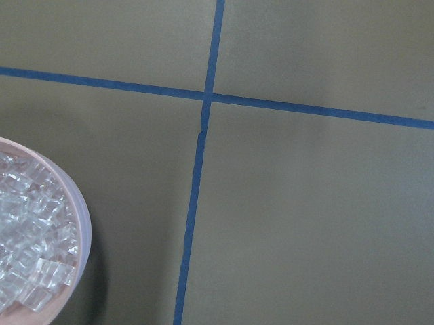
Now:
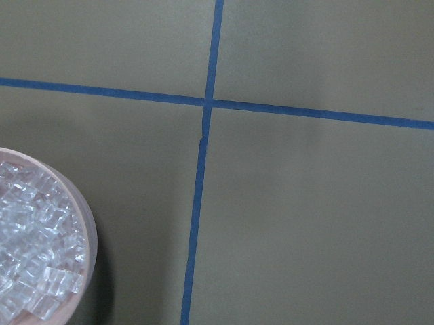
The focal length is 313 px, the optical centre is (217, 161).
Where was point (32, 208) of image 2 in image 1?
[26, 198]
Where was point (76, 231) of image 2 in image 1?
[70, 223]
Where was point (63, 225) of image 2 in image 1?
[57, 216]
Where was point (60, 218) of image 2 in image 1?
[54, 209]
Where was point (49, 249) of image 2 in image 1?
[42, 240]
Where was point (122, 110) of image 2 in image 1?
[120, 102]
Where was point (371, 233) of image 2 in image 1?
[370, 234]
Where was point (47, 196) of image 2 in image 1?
[41, 186]
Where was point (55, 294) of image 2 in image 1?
[48, 285]
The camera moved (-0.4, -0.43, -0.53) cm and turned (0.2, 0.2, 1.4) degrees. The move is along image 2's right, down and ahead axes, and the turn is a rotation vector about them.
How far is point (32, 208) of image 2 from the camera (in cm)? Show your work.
Match in image 1: (26, 198)
Lens distortion: small
Without the rotation = (26, 198) rotated by (-0.2, -0.2, -1.4) degrees = (25, 204)
Parallax in x = 25 − 32 = -7 px, too small to triangulate
Depth ≈ 32.9 cm
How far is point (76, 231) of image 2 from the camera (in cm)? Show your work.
Match in image 1: (70, 223)
Lens distortion: small
Without the rotation = (70, 223) rotated by (-0.2, -0.2, -1.4) degrees = (70, 228)
Parallax in x = 70 − 76 = -6 px, too small to triangulate
Depth ≈ 33.1 cm
